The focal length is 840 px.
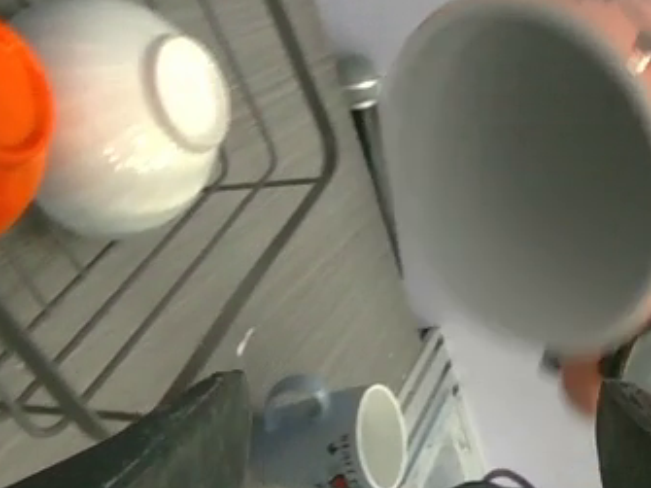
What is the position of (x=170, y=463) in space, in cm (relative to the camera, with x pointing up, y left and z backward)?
(-2.7, 1.9, -10.6)

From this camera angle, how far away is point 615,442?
124 millimetres

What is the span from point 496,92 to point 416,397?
656mm

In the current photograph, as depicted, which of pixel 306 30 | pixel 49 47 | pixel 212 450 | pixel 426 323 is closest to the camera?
pixel 212 450

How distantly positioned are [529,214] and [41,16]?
0.906ft

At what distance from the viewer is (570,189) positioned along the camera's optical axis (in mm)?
195

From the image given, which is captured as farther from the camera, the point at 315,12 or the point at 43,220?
the point at 315,12

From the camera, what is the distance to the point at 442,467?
83.4 centimetres

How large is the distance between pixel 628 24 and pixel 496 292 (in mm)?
68

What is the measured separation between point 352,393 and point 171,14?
0.270m

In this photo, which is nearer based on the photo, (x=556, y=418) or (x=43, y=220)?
(x=43, y=220)

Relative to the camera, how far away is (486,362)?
0.904 m

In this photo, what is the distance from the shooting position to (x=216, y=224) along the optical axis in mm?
569

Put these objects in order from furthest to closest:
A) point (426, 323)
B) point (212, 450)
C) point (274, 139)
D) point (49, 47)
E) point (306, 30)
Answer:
1. point (426, 323)
2. point (306, 30)
3. point (274, 139)
4. point (49, 47)
5. point (212, 450)

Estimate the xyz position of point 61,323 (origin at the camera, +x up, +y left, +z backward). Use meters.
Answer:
(-0.040, 0.128, -0.432)

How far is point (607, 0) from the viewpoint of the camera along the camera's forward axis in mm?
163

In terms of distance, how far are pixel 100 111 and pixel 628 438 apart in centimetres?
30.8

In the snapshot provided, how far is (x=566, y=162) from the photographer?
0.638 ft

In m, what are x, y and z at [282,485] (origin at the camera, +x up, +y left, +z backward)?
(-0.157, 0.026, -0.549)

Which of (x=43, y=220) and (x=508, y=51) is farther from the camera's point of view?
(x=43, y=220)

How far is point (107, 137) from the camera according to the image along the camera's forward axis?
38.1 centimetres

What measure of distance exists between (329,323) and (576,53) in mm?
522

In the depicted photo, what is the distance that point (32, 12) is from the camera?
0.399 m
